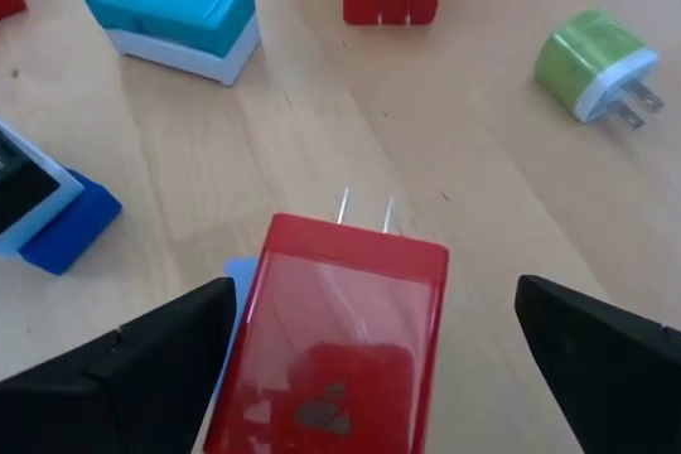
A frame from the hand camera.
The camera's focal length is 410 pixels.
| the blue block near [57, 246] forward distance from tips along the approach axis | 3.5cm. |
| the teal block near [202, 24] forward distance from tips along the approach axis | 8.2cm. |
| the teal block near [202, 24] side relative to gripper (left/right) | Left. |
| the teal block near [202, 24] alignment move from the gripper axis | 6.7cm to the left and 7.4cm up. |
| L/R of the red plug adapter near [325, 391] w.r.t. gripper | Left. |
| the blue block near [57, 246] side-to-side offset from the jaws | 11.2cm to the left. |
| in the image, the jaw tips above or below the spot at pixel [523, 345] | Above. |
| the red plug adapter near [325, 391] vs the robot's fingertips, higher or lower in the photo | Lower. |
